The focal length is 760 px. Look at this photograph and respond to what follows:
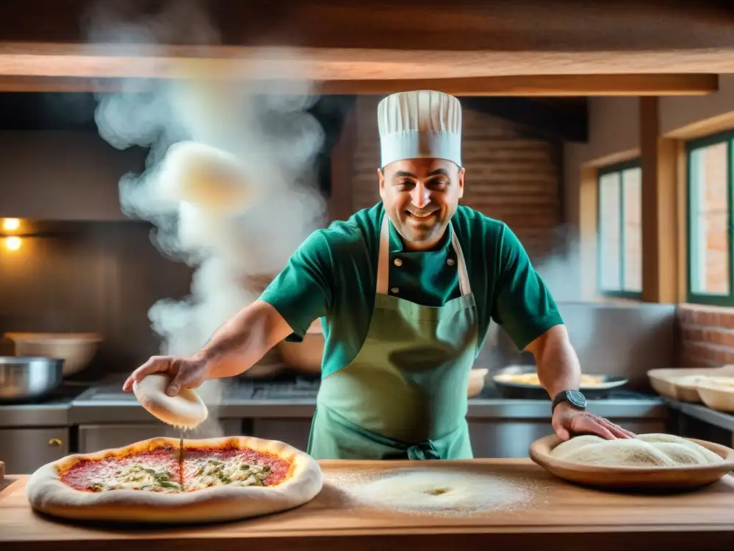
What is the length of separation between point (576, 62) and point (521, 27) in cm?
22

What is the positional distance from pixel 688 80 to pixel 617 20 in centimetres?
149

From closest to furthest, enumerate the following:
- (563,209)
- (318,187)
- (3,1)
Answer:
(3,1) → (318,187) → (563,209)

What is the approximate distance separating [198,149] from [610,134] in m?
3.36

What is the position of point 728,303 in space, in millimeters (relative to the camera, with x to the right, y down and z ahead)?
(1881, 143, 3935)

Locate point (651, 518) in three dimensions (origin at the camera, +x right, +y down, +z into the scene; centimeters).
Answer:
(57, 49, 152)

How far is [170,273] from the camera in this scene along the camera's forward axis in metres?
4.68

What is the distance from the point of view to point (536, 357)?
2298 millimetres

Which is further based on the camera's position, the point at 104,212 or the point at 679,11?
the point at 104,212

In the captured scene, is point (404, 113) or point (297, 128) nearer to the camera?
point (404, 113)

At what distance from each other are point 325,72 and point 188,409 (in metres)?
1.28

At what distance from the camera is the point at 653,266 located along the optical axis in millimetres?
4502

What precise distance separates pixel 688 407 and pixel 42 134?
3531 mm

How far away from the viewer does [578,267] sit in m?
6.28

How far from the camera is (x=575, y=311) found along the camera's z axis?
419 centimetres

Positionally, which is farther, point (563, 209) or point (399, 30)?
point (563, 209)

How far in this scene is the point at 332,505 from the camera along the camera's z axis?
1.62 meters

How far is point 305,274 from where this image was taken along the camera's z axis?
2.19 meters

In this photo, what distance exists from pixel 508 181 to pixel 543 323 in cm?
482

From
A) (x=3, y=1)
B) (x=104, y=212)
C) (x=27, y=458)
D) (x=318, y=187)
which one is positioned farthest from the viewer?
(x=318, y=187)

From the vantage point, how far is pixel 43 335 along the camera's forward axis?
4497mm

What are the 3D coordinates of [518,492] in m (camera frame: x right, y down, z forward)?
(0.34, 0.49, 1.72)

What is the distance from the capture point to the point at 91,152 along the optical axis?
409cm
